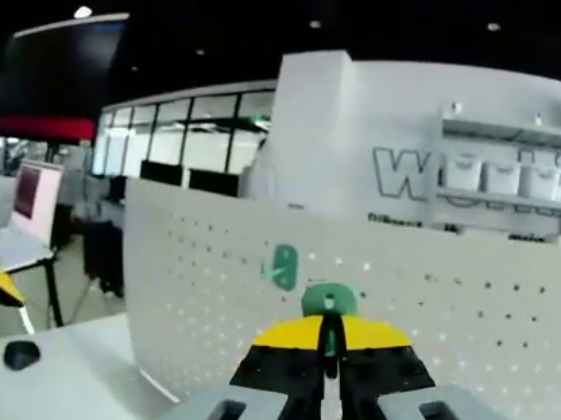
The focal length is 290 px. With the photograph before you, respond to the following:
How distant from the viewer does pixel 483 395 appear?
17.1 cm

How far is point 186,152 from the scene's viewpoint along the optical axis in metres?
4.42

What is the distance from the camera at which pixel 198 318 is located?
1.111 ft

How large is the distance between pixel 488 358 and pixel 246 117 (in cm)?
407.2

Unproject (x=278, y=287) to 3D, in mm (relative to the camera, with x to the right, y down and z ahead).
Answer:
(-4, 76, 274)

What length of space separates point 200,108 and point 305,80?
89.24 inches

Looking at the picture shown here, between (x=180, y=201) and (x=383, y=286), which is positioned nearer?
(x=383, y=286)

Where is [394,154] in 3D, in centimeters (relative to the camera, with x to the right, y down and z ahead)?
(106.8, -52.4, 250.5)

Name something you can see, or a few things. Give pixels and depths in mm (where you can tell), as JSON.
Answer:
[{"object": "black mouse", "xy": [20, 354]}, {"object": "white perforated mounting plate", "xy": [461, 315], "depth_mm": 187}]

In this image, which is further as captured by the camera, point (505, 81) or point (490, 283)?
point (505, 81)

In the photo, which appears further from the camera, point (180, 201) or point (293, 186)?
point (293, 186)

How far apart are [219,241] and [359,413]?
10.83 inches

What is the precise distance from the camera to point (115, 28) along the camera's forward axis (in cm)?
52.4

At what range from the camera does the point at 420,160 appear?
2.39m

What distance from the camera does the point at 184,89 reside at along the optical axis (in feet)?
14.45

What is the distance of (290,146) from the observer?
9.047ft

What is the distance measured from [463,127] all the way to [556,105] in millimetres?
1225

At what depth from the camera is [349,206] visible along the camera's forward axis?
2712 mm
